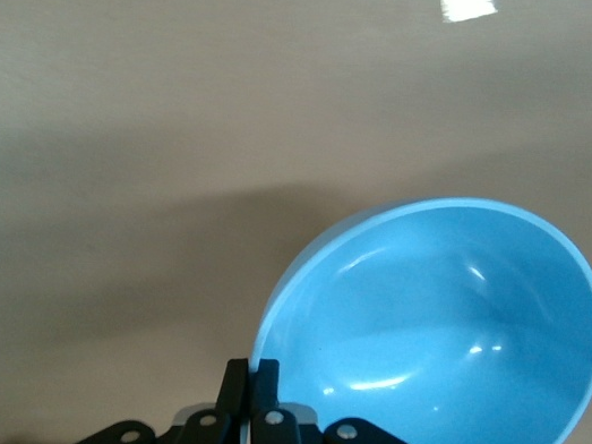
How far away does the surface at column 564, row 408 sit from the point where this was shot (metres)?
Around 0.169 metres.
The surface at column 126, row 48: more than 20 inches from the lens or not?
no
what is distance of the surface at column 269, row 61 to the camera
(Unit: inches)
9.0 inches.
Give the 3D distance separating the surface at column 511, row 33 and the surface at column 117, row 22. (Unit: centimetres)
They're about 20.7 centimetres apart.
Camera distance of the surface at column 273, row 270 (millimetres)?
Roughly 264 millimetres from the viewpoint.
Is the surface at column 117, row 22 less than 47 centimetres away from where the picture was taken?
yes
